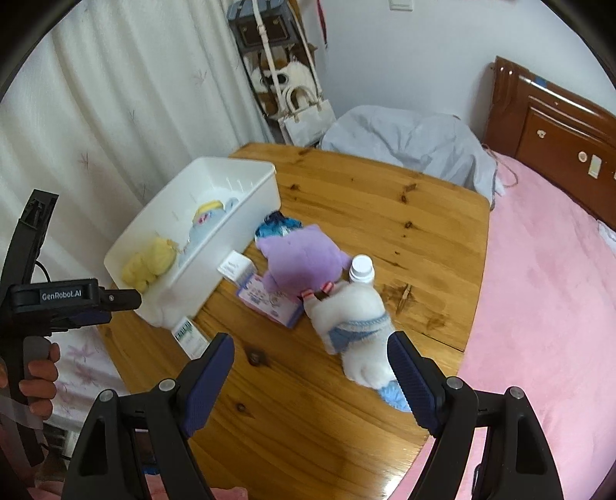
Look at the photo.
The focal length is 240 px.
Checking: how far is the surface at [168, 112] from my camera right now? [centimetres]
around 41.7 cm
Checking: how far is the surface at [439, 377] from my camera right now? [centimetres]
around 7.3 cm
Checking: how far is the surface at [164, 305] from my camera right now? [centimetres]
around 26.1 cm
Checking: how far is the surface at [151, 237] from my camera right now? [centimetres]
around 41.5 cm
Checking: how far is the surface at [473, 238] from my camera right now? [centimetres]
around 32.5 cm
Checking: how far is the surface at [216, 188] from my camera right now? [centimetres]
around 50.0 cm
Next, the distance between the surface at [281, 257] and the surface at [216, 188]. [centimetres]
around 33.3 cm
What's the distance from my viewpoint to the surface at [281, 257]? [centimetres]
around 28.4 cm
